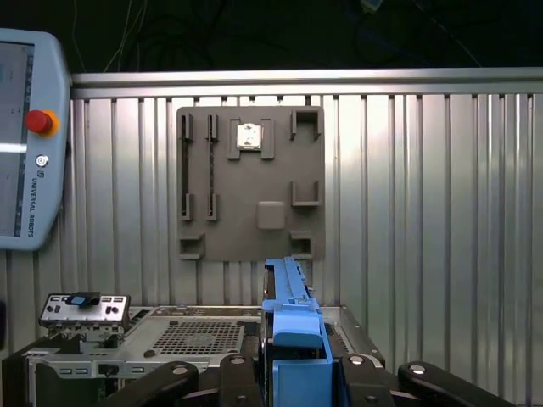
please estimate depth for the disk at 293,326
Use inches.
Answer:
4.8 in.
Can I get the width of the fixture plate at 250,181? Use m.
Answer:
0.196 m.
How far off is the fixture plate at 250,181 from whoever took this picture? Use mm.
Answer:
472 mm.
